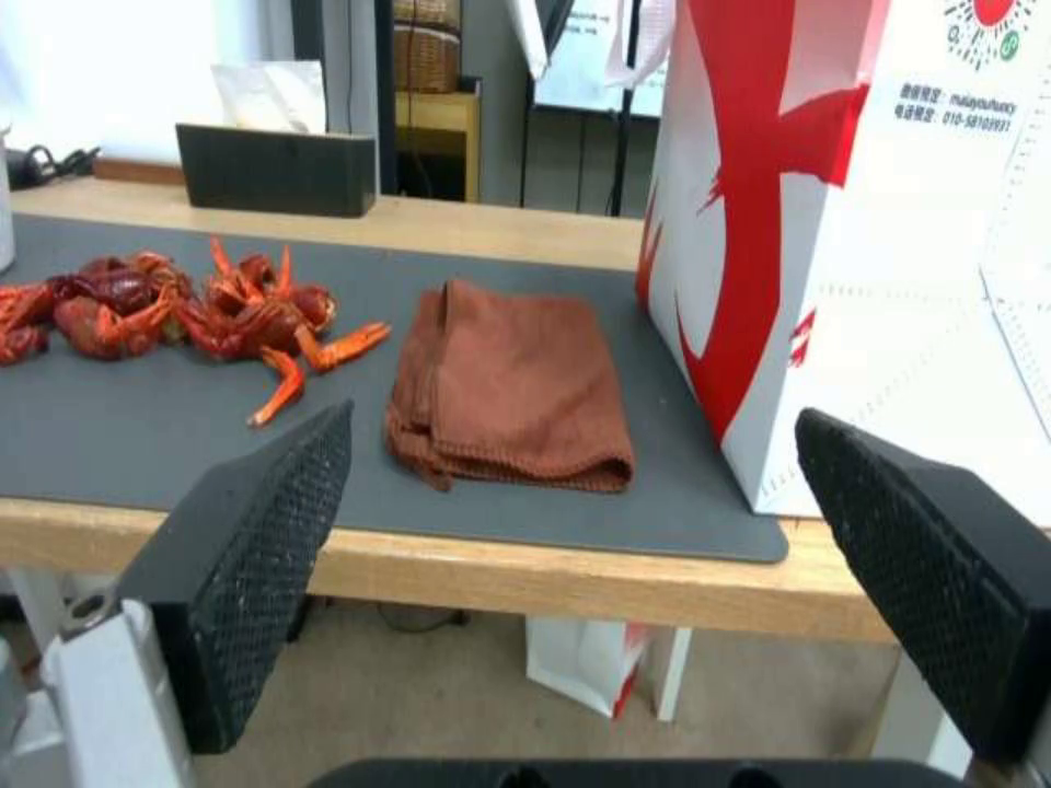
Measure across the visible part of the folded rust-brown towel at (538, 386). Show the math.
Real span ≈ 14.7 cm
Edge pixels: (394, 384), (620, 388)
Apparent span = √((620 - 394)² + (388 - 384)²) = 226 px
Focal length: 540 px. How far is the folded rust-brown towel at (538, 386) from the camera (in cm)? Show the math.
Depth = focal length × real span / apparent span = 540 × 14.7 / 226 = 35.1 cm
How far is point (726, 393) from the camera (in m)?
0.313
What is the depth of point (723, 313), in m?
0.316
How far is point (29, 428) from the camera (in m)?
0.290
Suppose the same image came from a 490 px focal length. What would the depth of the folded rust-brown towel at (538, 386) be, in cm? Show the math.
Depth = focal length × real span / apparent span = 490 × 14.7 / 226 = 31.9 cm
